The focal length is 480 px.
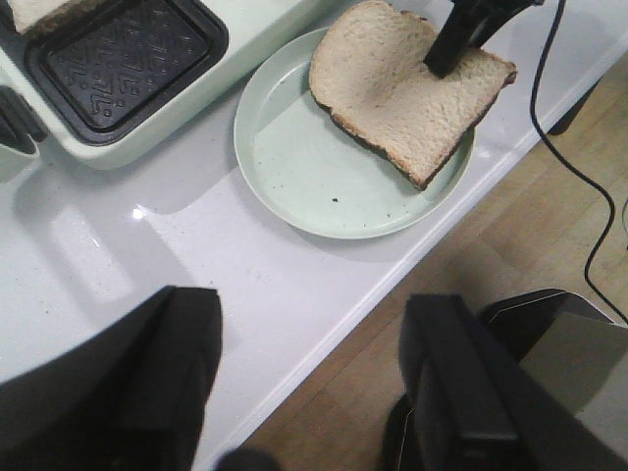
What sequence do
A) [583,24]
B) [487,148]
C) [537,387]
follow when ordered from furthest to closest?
[583,24] → [487,148] → [537,387]

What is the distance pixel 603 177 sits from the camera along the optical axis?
3.818ft

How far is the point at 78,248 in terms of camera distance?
14.97 inches

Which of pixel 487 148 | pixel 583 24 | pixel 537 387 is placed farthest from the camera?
pixel 583 24

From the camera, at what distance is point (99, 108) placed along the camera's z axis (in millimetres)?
354

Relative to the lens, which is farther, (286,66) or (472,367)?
(286,66)

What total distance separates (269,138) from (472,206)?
16.8 cm

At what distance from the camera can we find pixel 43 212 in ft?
1.29

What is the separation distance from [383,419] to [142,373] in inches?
41.22

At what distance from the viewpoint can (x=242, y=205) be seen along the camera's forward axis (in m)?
0.38

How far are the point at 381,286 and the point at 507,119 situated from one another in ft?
0.55

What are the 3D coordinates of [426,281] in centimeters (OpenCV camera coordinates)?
(25.9, 15.6, 112.0)

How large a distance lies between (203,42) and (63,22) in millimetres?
113

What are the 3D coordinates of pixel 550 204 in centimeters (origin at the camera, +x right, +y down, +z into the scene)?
(56.2, -2.2, 115.4)

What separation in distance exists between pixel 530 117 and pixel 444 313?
0.33 meters

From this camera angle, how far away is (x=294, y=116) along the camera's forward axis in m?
0.40

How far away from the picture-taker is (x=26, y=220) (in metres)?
0.39

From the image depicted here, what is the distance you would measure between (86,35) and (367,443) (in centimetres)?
93.9

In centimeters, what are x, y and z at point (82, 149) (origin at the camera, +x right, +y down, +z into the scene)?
(-16.2, -4.5, 33.9)

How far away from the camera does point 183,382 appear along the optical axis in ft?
0.27

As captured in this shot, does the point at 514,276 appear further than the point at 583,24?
Yes

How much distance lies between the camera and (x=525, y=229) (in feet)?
3.74

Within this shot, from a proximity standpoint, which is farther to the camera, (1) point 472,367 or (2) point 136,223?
(2) point 136,223
